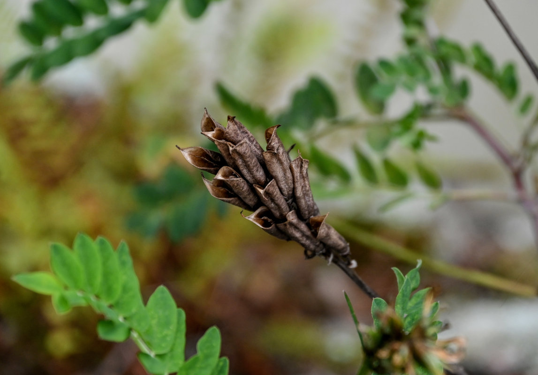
Between the dried pod husk near 278,162 and the blurred green leaf near 109,272, which is at greater depth?
blurred green leaf
Could you tell me how long the dried pod husk near 278,162 is in the real world in cm?
1.3
Quick check: width of the dried pod husk near 278,162 in cm?
0.4
Figure out whether the cluster of dried seed pods near 266,187 or the green leaf near 128,284 is nearer the camera.
cluster of dried seed pods
how big is the cluster of dried seed pods near 266,187 lengthwise
Give it in cm.
3.7
